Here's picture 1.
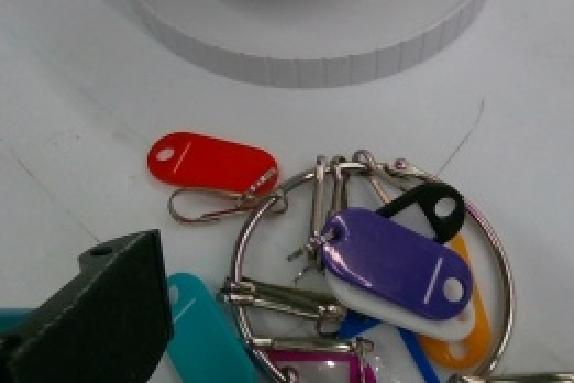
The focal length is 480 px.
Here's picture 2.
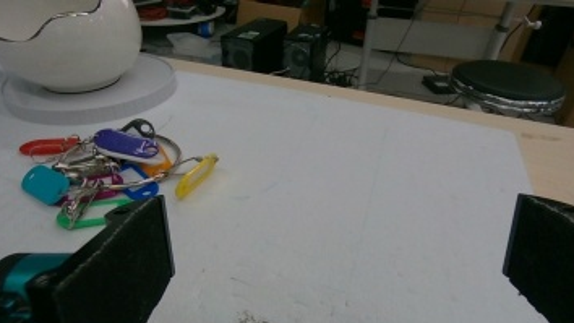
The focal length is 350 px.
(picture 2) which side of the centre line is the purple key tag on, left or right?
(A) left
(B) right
A
